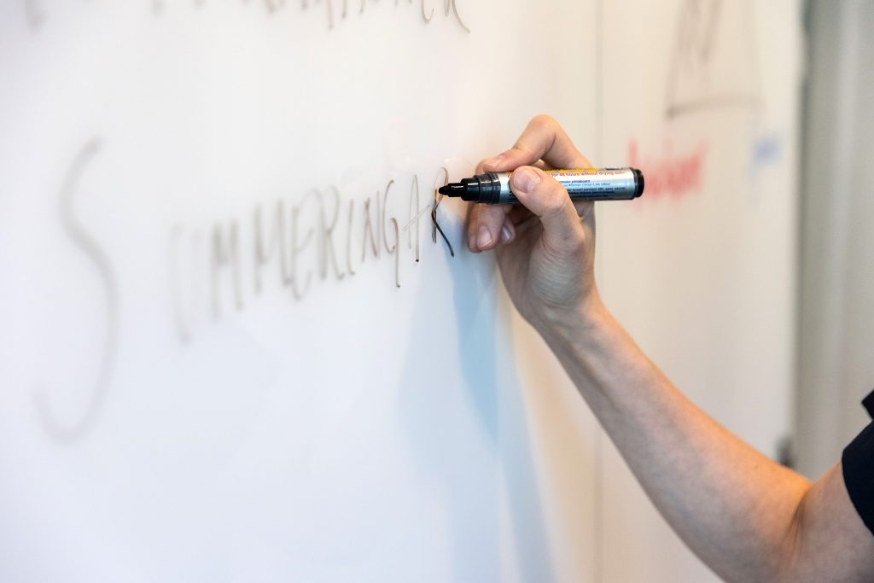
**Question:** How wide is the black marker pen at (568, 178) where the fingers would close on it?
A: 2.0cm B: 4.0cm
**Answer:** A

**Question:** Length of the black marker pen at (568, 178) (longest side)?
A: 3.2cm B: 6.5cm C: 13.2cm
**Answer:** C

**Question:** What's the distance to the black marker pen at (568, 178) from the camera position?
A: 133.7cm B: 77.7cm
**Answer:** B

